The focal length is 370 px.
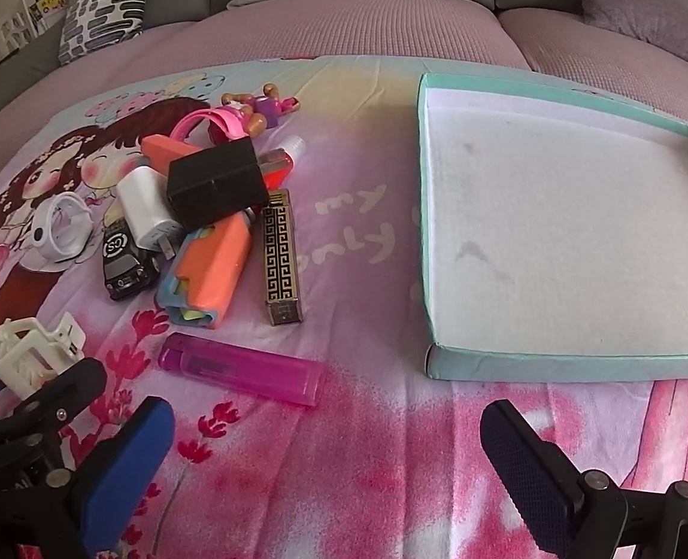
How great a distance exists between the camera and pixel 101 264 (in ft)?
0.69

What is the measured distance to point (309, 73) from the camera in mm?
333

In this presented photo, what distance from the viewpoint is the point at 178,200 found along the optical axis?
172 millimetres

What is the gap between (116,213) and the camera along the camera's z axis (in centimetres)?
24.4

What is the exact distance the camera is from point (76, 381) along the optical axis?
0.12 metres

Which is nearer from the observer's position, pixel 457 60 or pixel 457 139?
pixel 457 139

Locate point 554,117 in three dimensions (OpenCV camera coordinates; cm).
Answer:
(17.7, -13.6, 25.0)

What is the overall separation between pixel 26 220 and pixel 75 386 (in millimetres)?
271

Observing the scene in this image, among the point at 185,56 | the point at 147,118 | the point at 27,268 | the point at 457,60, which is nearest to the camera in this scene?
the point at 27,268

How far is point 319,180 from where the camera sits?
233 mm

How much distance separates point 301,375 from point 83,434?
0.387ft

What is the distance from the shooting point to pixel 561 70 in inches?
15.18

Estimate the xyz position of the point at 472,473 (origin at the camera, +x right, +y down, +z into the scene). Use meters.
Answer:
(0.050, 0.073, 0.120)

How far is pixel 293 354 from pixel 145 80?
0.52m

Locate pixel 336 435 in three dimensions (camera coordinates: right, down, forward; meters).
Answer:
(-0.002, 0.061, 0.136)

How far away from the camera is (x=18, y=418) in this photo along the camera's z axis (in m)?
0.08

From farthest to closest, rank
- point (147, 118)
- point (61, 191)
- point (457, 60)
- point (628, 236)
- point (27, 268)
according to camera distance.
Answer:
point (457, 60), point (147, 118), point (61, 191), point (27, 268), point (628, 236)

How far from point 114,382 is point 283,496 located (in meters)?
0.11

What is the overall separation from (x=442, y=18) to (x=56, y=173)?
1.934 ft

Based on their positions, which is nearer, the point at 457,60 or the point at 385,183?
the point at 385,183

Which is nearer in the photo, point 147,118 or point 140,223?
point 140,223

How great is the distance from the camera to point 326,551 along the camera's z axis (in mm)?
106

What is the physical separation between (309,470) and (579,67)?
56.6cm
